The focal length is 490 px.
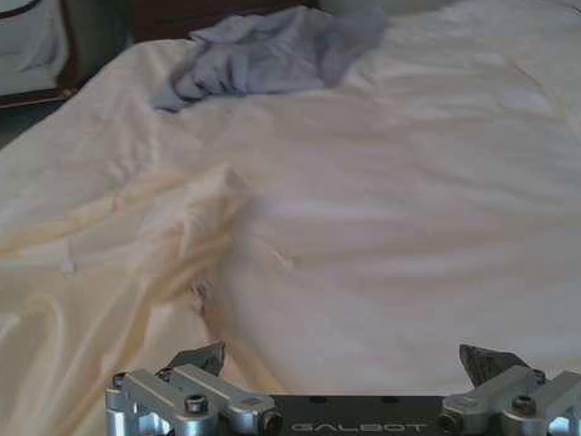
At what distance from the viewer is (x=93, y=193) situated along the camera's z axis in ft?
2.555

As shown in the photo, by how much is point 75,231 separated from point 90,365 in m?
0.304

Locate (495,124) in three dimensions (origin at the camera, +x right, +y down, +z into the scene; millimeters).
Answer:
(306, -139, 722)

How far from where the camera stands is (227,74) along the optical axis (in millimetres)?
1068

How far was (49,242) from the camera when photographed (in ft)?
2.036

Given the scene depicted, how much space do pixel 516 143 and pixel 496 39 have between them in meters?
0.519

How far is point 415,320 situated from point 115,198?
0.445 meters

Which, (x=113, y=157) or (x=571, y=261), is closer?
(x=571, y=261)

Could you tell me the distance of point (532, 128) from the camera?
692 millimetres

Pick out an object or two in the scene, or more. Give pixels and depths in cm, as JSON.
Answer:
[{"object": "cream cloth", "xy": [63, 313], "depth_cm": 51.5}]

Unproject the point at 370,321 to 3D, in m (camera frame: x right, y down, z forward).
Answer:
(0.073, 0.095, 0.443)

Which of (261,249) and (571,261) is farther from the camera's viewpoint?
(261,249)

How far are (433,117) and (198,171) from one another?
0.384m

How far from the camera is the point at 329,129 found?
0.823 meters

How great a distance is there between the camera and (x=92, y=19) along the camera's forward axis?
3004mm

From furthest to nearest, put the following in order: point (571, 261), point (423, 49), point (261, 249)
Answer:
point (423, 49), point (261, 249), point (571, 261)

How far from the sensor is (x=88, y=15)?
2.951 m

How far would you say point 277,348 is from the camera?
0.440 metres
